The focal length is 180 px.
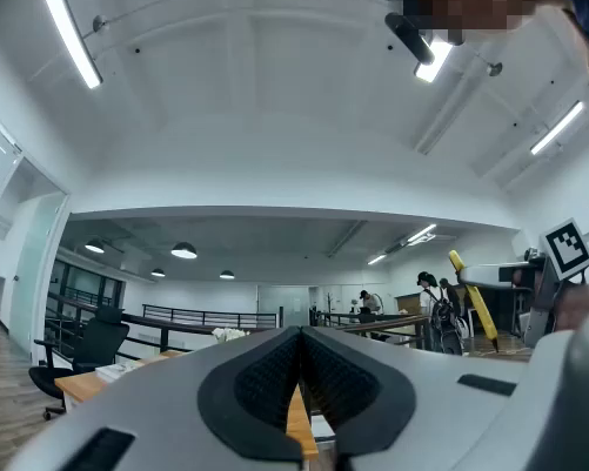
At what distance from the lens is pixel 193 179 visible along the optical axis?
1960mm

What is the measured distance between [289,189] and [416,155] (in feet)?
7.832

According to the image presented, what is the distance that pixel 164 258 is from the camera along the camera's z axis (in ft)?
23.388

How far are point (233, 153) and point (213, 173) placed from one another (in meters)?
0.399

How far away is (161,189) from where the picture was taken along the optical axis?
187.4 cm

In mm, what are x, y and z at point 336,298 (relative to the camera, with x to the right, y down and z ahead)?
(1825, 2746, 7261)

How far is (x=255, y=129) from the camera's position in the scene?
238.3cm

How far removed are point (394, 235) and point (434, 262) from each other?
6.206 feet

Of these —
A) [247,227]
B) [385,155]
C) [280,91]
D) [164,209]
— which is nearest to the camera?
[164,209]

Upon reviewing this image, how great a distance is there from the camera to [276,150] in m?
2.232

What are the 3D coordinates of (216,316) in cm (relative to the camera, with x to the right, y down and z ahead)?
(-352.6, 363.7, 722.0)

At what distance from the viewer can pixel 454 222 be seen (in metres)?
2.144

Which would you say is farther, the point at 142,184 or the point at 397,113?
the point at 397,113

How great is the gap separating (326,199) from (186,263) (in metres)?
7.663

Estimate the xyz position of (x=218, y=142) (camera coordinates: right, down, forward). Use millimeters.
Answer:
(-1065, -1301, 2235)

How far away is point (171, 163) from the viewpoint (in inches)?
80.58

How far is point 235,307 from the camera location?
24.413ft

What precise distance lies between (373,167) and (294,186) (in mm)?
1195

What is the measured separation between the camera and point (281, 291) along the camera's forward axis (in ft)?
25.896

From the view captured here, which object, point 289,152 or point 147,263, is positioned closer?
point 289,152

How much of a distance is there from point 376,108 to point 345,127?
1.938 ft

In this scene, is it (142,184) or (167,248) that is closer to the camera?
(142,184)

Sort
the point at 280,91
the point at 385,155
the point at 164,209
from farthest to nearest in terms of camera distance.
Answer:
the point at 385,155 → the point at 280,91 → the point at 164,209
